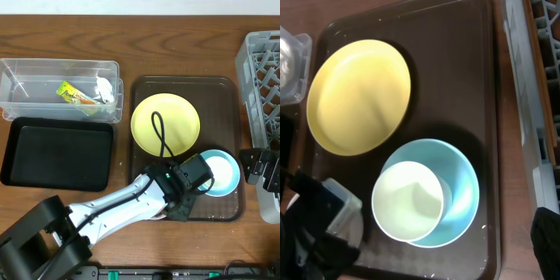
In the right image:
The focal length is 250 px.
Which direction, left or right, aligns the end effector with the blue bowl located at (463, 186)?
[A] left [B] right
B
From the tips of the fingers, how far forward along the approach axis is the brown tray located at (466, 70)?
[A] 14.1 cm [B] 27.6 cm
B
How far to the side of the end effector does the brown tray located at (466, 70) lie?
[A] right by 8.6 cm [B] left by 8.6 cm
A
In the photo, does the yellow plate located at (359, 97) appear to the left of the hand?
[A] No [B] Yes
B
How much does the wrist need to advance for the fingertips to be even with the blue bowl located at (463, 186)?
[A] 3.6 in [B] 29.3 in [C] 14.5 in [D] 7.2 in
D
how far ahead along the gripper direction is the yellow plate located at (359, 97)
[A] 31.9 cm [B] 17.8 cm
A
